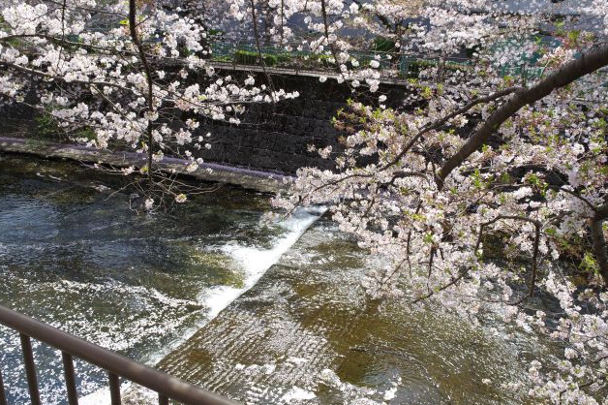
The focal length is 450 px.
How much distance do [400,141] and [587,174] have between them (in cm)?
284

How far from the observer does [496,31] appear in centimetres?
1051

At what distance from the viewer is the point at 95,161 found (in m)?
11.6

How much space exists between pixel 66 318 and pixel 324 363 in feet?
10.4

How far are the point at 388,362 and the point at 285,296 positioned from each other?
1.79 m

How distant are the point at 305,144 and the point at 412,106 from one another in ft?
9.45

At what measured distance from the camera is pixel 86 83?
3.14 metres

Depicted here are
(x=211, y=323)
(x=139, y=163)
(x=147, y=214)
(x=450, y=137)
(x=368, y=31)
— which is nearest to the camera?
(x=450, y=137)

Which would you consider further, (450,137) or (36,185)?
(36,185)

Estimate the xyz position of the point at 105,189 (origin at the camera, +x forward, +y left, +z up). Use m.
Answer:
(10.22, 4.51, 0.30)

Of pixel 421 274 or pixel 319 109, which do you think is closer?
pixel 421 274

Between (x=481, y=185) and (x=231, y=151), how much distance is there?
10040 millimetres

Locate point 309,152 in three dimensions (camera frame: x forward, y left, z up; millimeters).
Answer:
(11831, -140, 1308)

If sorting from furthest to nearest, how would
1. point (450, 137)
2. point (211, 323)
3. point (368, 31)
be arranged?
point (368, 31), point (211, 323), point (450, 137)

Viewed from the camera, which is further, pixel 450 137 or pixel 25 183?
pixel 25 183

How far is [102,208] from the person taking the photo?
30.1ft

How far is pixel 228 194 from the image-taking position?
10.6m

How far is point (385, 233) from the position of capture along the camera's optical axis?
5388 mm

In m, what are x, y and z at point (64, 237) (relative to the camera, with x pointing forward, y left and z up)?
(7.81, 4.15, -0.61)

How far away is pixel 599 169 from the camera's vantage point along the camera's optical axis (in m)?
2.56

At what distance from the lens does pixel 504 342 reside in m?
5.49

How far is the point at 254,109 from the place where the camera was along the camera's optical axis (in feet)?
40.1

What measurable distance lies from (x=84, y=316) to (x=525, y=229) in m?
5.16
